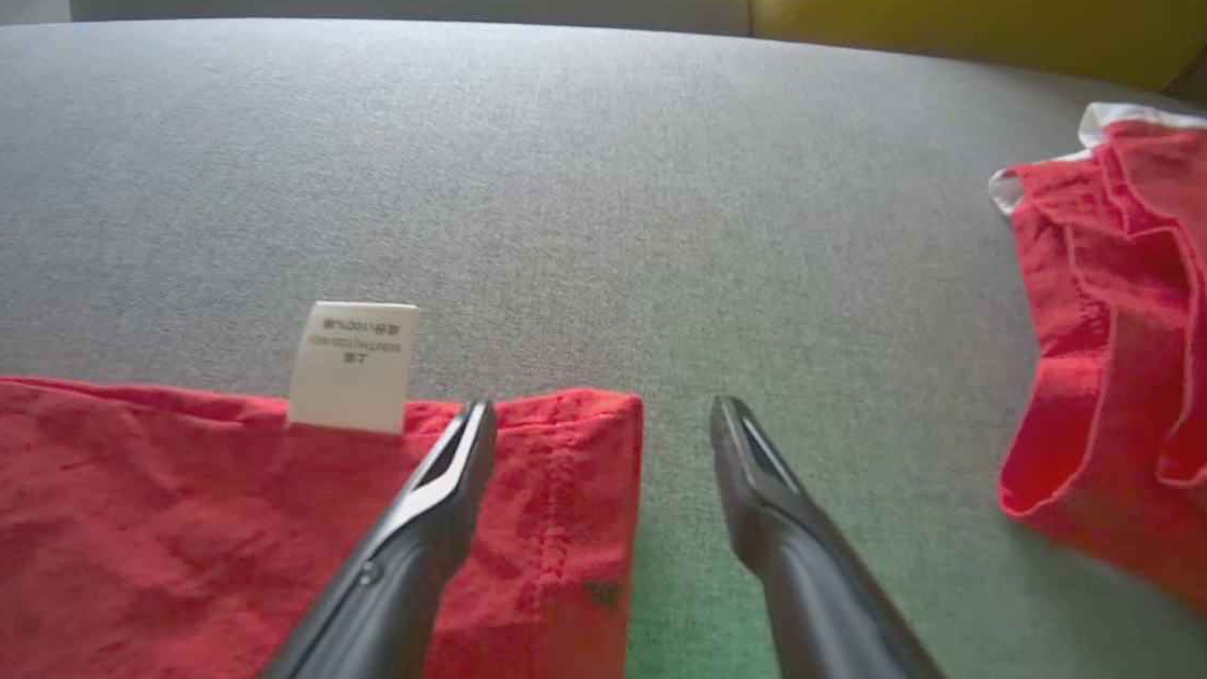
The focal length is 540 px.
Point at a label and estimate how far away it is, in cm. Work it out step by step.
Pixel: (353, 366)
Opposite edges: (345, 428), (359, 303)
Span in pixels = √((359 - 345)² + (428 - 303)²) = 126 px
Physical span ≈ 3.1 cm
Distance = focal length · physical span / span in pixels = 540 · 3.1 / 126 = 13.3 cm
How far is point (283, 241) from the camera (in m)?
0.167
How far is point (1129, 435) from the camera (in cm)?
11.1
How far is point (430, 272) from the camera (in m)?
0.162
